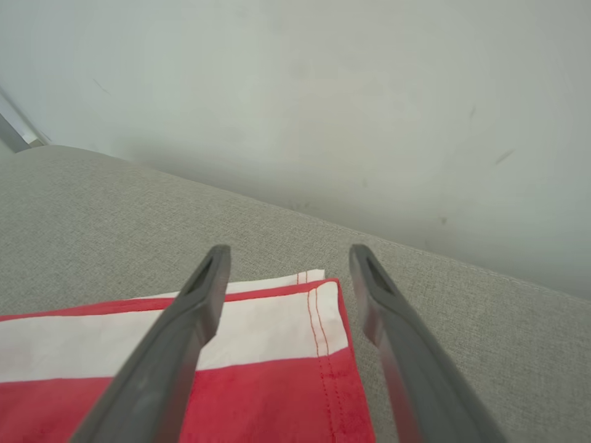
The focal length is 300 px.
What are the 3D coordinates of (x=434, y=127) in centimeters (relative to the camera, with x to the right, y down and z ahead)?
(12.4, -8.4, 27.6)

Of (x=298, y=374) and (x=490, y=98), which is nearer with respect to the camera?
(x=298, y=374)

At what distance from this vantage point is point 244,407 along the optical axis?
137 mm

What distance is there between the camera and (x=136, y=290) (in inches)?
8.45

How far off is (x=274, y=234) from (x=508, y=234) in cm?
24.7

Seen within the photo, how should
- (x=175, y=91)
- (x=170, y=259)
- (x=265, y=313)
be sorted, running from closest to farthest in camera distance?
(x=265, y=313) → (x=170, y=259) → (x=175, y=91)

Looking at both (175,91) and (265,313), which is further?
(175,91)

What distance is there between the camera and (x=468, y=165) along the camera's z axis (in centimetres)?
28.1

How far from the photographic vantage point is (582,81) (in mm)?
195

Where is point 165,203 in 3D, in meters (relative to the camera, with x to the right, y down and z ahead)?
(-0.126, -0.017, 0.294)

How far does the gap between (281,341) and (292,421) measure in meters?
0.040

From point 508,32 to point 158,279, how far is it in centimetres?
29.5

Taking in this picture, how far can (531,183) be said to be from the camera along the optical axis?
10.12 inches

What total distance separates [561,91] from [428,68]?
9.3cm

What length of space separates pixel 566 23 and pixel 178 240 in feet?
0.995

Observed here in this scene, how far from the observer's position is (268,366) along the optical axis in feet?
0.491

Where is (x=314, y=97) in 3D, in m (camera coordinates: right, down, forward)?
(0.019, -0.130, 0.329)

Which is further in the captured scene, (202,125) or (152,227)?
(202,125)

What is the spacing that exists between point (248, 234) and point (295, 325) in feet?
0.300

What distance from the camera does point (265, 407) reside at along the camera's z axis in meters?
0.135

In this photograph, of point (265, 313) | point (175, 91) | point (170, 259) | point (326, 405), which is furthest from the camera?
point (175, 91)

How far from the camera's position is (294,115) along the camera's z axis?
361mm

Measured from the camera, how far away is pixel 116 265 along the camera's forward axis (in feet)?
0.777
